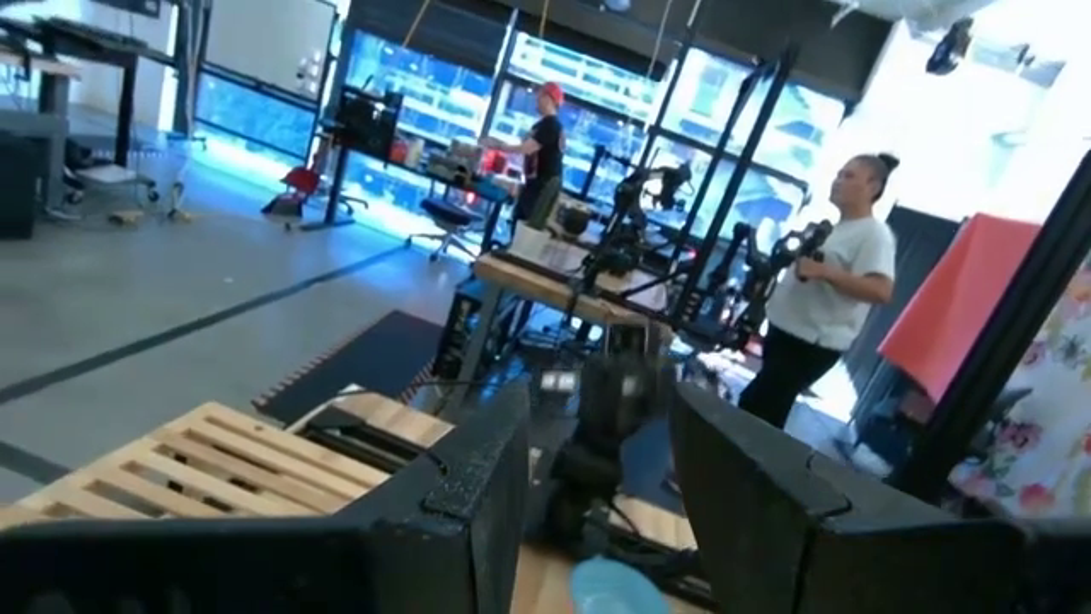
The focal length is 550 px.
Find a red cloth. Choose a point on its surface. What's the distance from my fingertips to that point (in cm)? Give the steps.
Where the fingertips would meet: pixel (602, 409), depth ≈ 11.0 cm
Red cloth: pixel (929, 340), depth ≈ 331.9 cm
Ahead = object depth − fingertip depth = 331.9 − 11.0 = 320.9 cm
Right of the fingertips ≈ 229.0 cm
Down from the fingertips ≈ 15.0 cm
Straight-line distance = √(ahead² + right² + down²) = √(320.9² + 229.0² + 15.0²) = 394.5 cm
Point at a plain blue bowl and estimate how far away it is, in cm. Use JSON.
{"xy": [611, 587], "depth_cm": 63.4}
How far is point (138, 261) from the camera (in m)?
2.95
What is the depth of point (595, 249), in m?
2.26
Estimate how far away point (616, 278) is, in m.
2.34
